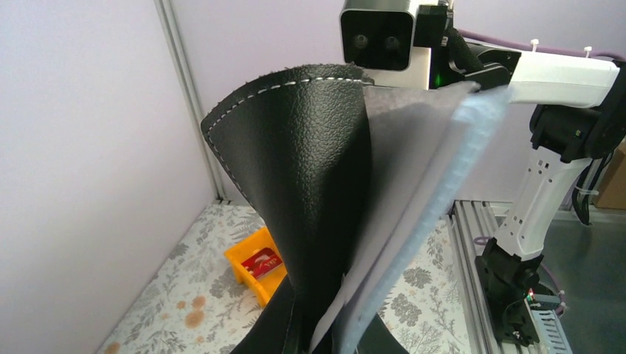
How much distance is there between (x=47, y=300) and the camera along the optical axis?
0.526m

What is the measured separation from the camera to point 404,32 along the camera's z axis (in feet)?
0.598

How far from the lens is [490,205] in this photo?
87.8 centimetres

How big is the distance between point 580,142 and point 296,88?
48.5 centimetres

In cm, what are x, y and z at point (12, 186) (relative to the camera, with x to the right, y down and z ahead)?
(-44.6, 1.6, 46.6)

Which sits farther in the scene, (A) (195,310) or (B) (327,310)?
(A) (195,310)

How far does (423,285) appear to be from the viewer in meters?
0.688

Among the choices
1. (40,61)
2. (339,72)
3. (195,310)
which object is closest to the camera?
(339,72)

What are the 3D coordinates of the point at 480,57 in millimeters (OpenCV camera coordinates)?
(149, -106, 284)

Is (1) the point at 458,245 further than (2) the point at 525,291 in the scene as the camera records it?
Yes

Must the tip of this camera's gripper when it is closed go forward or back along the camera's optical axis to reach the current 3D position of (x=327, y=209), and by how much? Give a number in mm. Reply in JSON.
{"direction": "back", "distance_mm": 17}

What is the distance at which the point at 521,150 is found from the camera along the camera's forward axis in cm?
79.4

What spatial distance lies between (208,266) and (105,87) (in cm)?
45.4

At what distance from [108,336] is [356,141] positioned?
79.1 cm

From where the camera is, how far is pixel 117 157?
64.9 centimetres

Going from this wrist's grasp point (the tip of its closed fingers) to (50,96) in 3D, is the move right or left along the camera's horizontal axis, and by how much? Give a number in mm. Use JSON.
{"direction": "left", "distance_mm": 429}

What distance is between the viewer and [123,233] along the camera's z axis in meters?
0.678

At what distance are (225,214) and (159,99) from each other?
37.0 centimetres

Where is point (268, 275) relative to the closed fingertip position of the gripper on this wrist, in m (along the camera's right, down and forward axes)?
(-0.108, 0.196, 0.644)

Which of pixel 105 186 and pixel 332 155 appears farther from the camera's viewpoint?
pixel 105 186

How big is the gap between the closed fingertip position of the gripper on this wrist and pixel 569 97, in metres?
0.408

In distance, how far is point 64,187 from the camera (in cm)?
54.2

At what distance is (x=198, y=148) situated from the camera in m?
0.936

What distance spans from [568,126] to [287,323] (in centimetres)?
49.8

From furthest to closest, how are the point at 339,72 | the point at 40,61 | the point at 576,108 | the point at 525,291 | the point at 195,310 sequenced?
the point at 195,310 → the point at 525,291 → the point at 40,61 → the point at 576,108 → the point at 339,72

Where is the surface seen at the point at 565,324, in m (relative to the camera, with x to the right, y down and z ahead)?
(0.468, 0.277, 0.588)

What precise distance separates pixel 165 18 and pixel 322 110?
851 mm
